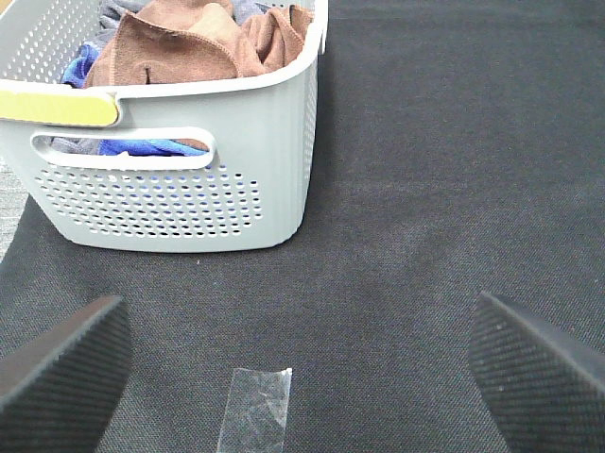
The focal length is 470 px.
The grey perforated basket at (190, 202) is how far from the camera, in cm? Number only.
36.1

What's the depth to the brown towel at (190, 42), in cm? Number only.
44.3

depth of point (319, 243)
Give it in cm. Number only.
43.2

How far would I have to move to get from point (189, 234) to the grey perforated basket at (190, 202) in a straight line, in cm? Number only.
4.6

